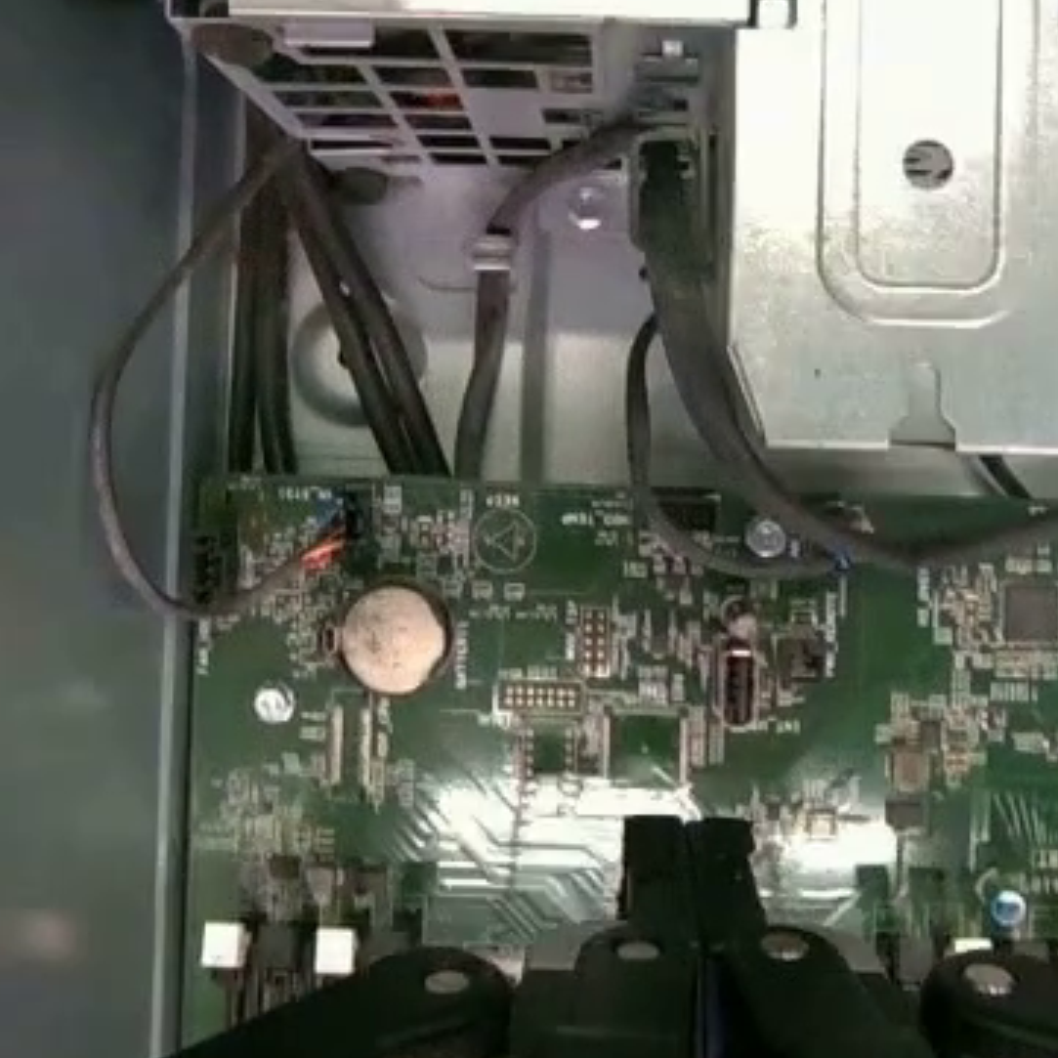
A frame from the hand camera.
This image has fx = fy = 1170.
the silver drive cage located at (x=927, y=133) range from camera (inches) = 6
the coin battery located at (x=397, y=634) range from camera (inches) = 9
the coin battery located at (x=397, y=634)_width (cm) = 2
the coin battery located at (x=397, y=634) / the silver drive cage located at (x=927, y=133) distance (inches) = 5
